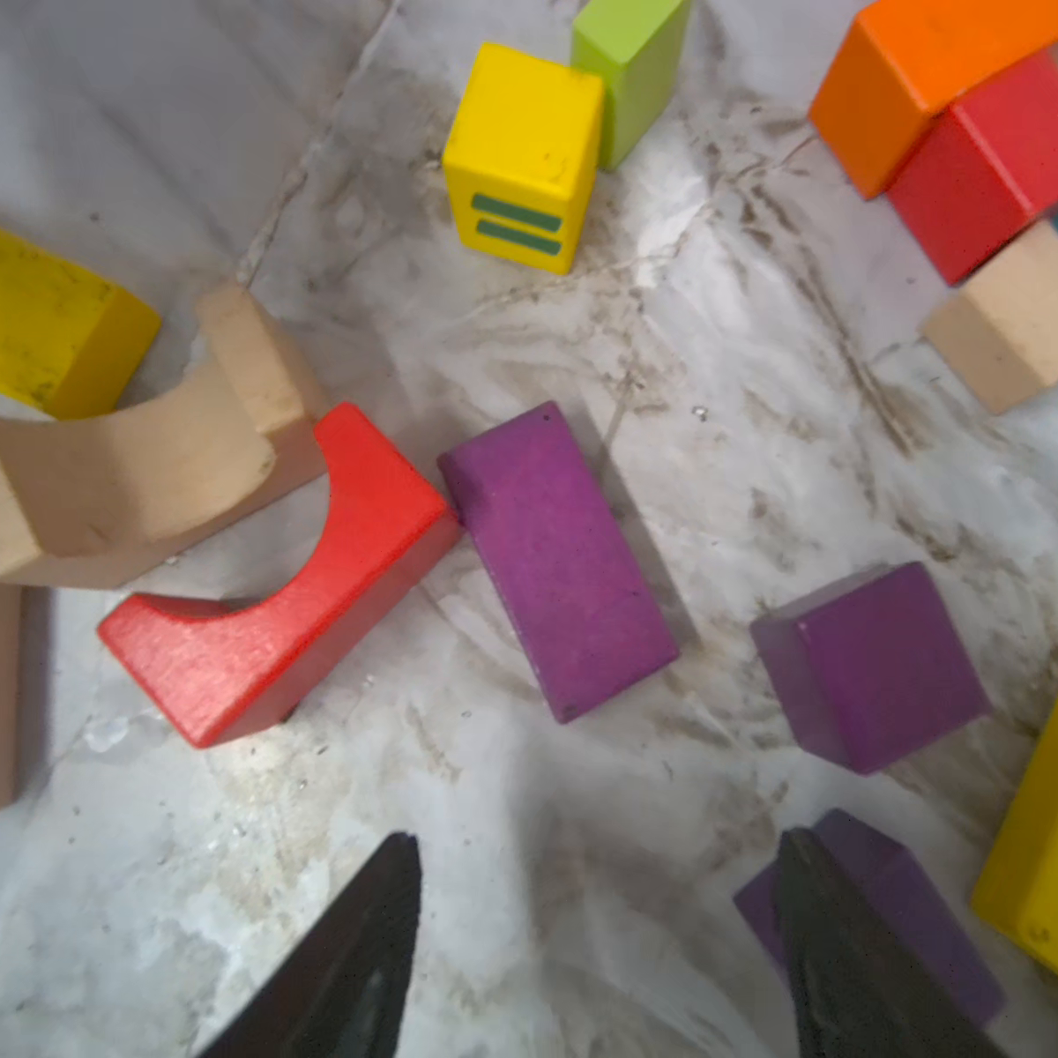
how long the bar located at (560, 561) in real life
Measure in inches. I'd put the bar located at (560, 561) at 2.3 inches.
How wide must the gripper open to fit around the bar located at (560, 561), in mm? That'd be about 29 millimeters.
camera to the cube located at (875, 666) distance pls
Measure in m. Its depth is about 0.111 meters.
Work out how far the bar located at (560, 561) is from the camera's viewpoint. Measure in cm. Its depth is about 12.5 centimeters.
